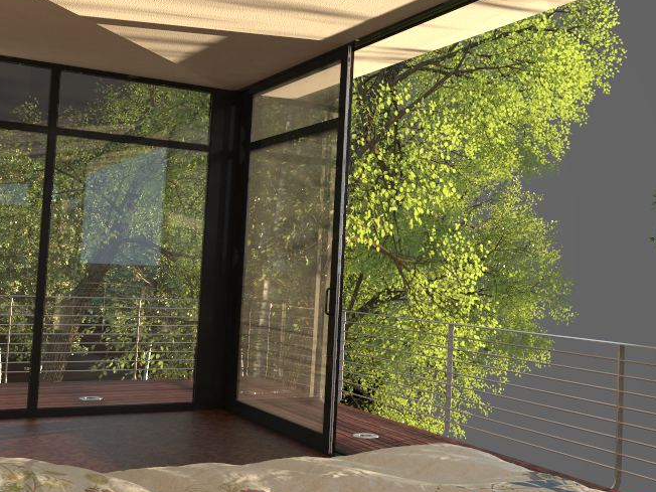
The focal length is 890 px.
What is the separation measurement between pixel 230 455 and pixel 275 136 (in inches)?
89.7

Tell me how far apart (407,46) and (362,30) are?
77cm

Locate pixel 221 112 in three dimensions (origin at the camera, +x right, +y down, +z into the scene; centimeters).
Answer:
(-82, -105, 708)

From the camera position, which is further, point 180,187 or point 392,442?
point 180,187

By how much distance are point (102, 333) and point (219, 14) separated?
10.0 feet

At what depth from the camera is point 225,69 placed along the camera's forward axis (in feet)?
20.1

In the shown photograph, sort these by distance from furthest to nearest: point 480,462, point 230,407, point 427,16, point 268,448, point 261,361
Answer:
point 230,407 → point 261,361 → point 268,448 → point 427,16 → point 480,462

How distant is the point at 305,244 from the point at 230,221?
141cm

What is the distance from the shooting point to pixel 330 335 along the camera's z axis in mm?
5434

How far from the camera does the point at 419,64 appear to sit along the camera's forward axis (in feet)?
41.4

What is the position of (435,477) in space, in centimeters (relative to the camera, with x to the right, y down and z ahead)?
(27, 59, 227)

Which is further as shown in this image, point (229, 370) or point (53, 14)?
point (229, 370)

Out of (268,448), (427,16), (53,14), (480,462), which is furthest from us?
(268,448)

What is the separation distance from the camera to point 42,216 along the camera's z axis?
21.4ft

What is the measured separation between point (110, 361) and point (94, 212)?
1086mm

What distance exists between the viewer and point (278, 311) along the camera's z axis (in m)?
6.19

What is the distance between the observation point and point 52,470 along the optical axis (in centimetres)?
189

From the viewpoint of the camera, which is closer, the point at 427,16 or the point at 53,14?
the point at 53,14

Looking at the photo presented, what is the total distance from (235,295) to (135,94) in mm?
1688

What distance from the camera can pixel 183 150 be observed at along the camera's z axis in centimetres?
695

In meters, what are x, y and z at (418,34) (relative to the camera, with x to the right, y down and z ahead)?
(0.55, -1.29, 5.35)

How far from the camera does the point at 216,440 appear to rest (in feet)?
19.0

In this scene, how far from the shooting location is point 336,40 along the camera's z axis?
5332mm
